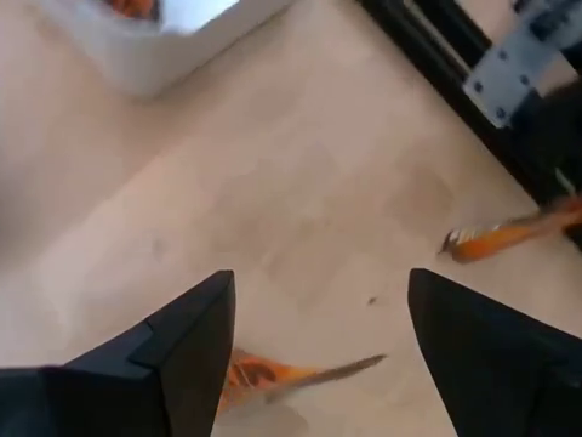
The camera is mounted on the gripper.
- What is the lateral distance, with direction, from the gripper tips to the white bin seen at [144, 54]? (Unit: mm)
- 83 mm to the left
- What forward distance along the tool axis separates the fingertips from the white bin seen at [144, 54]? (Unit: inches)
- 5.1 in
